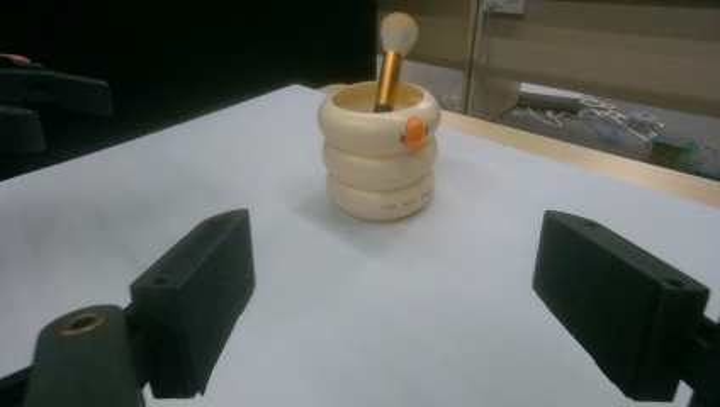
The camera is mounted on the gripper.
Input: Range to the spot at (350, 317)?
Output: Roughly 24.9 cm
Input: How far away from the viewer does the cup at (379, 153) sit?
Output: Roughly 28.8 cm
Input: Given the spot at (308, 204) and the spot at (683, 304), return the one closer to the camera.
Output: The spot at (683, 304)
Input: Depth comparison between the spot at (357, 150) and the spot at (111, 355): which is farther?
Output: The spot at (357, 150)
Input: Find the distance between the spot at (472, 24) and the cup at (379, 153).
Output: Roughly 161.8 cm
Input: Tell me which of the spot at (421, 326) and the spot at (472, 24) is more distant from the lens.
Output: The spot at (472, 24)
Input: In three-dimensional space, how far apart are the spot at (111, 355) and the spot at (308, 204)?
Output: Roughly 30.9 cm
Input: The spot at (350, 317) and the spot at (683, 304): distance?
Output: Roughly 20.4 cm
